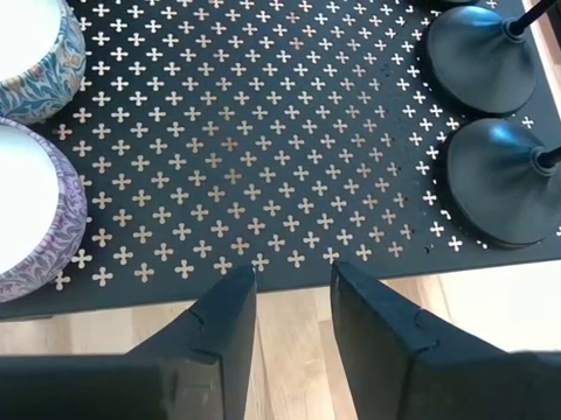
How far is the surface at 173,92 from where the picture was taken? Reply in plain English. I'd estimate 176 mm.
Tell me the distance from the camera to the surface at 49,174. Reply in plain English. I'd say 119 mm.
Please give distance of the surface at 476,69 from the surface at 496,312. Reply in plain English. ~228 mm
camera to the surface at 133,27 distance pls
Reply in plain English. It's 181 mm away.
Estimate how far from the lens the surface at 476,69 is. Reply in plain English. It's 205 mm away.
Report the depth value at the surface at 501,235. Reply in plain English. 184 mm.
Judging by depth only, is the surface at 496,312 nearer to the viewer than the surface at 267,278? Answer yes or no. no
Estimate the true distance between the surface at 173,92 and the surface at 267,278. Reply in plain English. Straight line: 96 mm.
